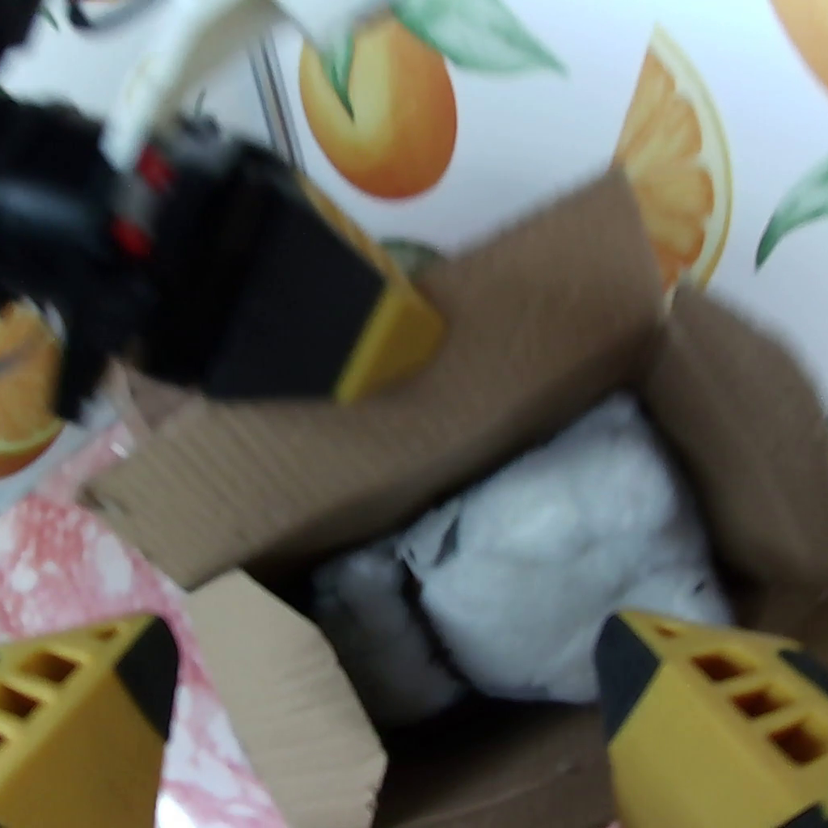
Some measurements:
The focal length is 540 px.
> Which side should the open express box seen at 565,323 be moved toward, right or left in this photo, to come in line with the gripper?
left
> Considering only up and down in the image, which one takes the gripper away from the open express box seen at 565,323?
down
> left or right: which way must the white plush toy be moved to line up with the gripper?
left
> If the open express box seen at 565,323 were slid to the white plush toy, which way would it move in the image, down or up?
down
